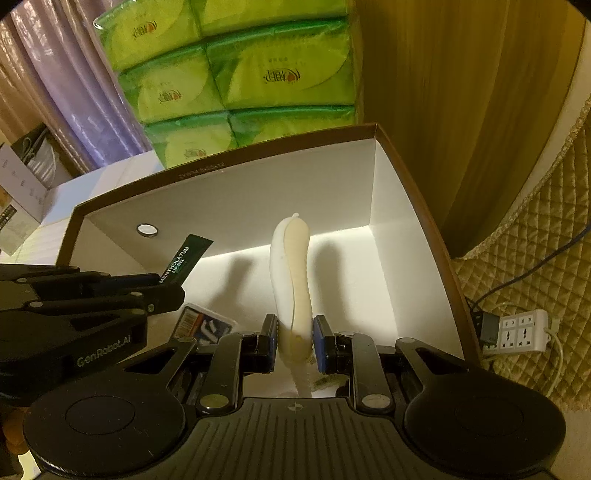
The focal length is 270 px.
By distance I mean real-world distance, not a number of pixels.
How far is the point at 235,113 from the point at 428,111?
0.939 ft

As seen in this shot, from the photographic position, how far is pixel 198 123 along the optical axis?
0.878 ft

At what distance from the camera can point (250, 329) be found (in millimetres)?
225

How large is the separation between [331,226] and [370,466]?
219mm

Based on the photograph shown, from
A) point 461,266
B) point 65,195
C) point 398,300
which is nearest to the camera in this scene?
point 398,300

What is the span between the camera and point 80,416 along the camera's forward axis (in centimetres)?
4.0

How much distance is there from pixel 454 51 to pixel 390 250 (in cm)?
30.8

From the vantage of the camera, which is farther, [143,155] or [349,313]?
[143,155]

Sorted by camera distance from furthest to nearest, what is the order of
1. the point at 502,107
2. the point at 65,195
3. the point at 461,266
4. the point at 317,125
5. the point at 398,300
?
the point at 461,266 > the point at 65,195 > the point at 502,107 > the point at 317,125 > the point at 398,300

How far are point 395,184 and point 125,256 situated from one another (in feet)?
0.795

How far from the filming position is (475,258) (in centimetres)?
55.7

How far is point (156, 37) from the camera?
7.01 inches

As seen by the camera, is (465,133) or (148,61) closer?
(148,61)

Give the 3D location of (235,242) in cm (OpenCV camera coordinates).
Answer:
(-5.4, -1.4, 24.9)

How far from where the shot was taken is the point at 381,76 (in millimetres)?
295

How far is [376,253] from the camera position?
0.238 metres

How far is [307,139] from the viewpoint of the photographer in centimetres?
16.5

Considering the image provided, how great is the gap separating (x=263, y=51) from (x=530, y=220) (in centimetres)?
52.7

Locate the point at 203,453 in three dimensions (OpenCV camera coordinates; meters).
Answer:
(-0.017, 0.037, 0.040)

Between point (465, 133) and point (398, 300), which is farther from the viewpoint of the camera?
point (465, 133)

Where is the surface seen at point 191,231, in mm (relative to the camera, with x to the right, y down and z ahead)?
(-87, -22, 226)

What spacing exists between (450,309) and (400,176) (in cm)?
7.9

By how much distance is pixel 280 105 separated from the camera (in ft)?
0.762
